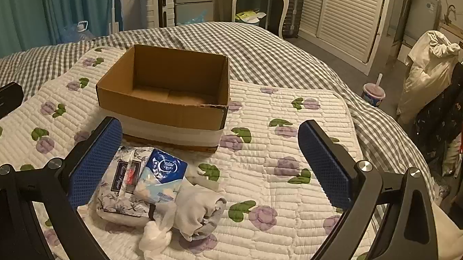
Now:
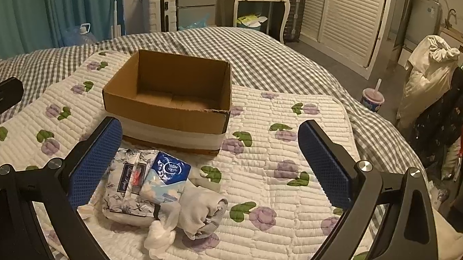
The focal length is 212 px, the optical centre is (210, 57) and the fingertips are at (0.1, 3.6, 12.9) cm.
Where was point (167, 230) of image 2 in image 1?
[163, 231]
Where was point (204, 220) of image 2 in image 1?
[201, 221]
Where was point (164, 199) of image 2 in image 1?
[160, 199]
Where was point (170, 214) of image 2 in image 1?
[166, 214]
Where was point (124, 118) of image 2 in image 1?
[119, 114]
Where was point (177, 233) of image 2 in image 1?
[173, 233]
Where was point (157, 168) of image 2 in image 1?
[152, 166]
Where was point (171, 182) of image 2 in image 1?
[167, 180]
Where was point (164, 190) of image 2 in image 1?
[159, 190]
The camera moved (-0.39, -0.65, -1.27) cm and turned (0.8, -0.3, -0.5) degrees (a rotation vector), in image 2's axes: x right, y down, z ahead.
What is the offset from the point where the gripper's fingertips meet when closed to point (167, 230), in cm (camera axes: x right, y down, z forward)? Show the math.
In image 1: (163, 231)
Lens distortion: too large to triangulate
Depth ≈ 19.3 cm
Right of the camera ≈ -5.3 cm
Down from the camera ≈ 21.2 cm
Offset = (right, down, depth) − fingertips = (-5.3, 21.2, 19.3) − (0.1, 3.6, 12.9) = (-5.4, 17.6, 6.4) cm
Between the fingers? no
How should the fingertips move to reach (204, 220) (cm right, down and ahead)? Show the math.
In image 1: (201, 221)
Lens distortion: too large to triangulate
Depth ≈ 19.9 cm
Right of the camera ≈ -0.7 cm
Down from the camera ≈ 19.5 cm
Offset = (right, down, depth) − fingertips = (-0.7, 19.5, 19.9) − (0.1, 3.6, 12.9) = (-0.8, 15.9, 7.0) cm
Between the fingers? no
